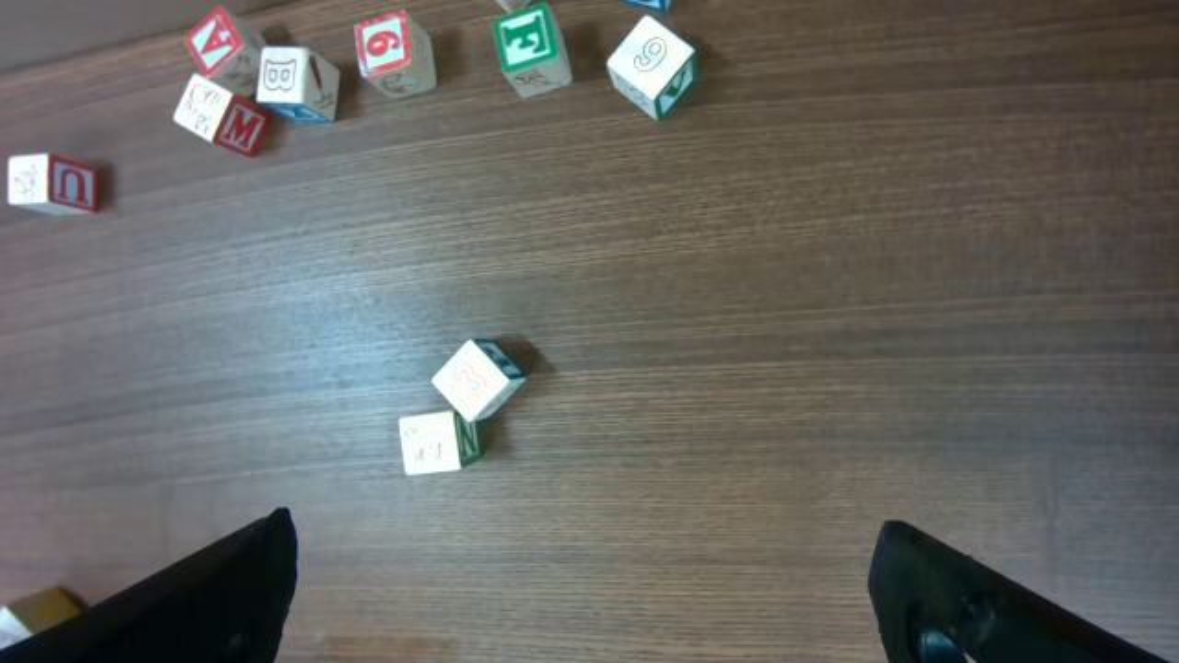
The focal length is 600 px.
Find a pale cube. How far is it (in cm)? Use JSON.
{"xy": [395, 46], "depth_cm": 30.7}
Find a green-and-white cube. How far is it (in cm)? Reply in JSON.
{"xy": [439, 439], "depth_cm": 29.7}
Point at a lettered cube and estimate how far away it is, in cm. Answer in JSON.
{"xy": [529, 43], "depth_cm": 29.2}
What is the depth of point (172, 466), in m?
0.364
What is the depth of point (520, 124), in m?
0.324
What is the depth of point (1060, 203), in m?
0.272
